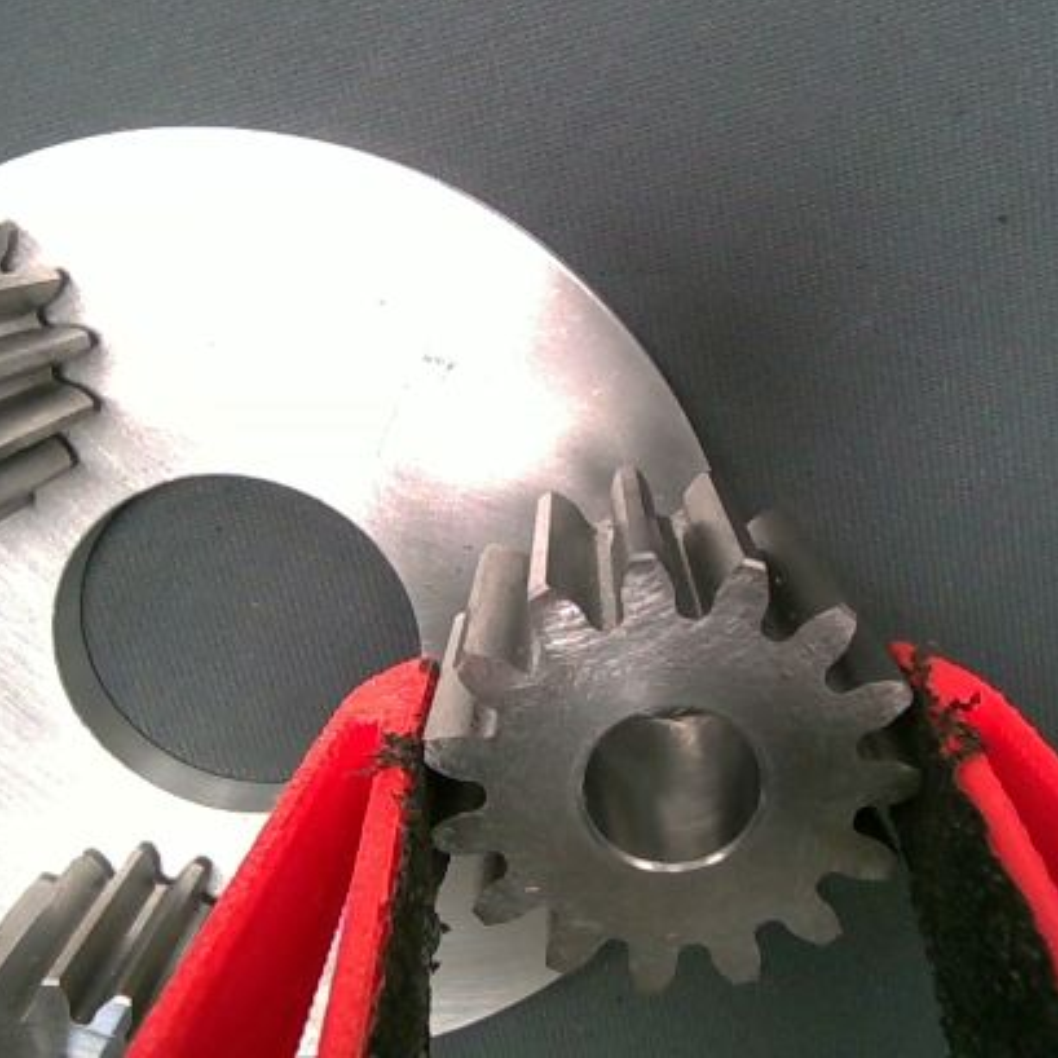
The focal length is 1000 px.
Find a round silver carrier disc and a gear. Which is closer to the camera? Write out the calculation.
Round silver carrier disc: at (327, 327), depth ≈ 12.3 cm
Gear: at (673, 766), depth ≈ 9.1 cm
Compare the depths: 9.1 < 12.3
Closer: gear
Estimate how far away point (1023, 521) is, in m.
0.136
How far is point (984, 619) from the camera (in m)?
0.140
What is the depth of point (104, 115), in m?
0.123
